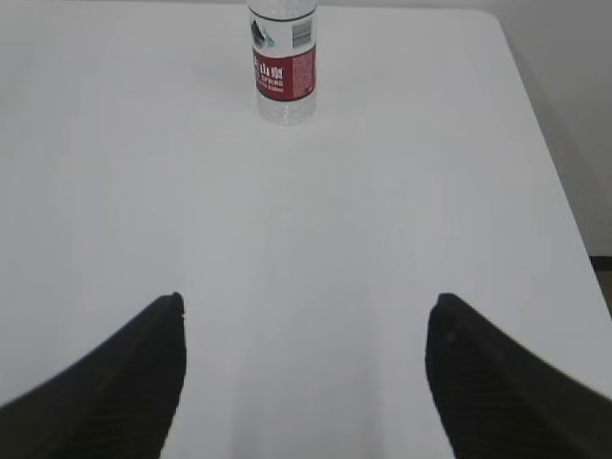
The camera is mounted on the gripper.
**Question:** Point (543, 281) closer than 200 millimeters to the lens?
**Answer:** no

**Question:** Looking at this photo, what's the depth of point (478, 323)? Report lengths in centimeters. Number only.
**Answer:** 9.7

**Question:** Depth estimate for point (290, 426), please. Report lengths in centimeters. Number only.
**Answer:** 31.2

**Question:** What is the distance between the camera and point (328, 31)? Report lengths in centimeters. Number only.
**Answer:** 59.8

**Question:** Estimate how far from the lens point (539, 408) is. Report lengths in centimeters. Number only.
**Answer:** 7.1

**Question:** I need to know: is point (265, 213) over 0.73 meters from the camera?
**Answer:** no

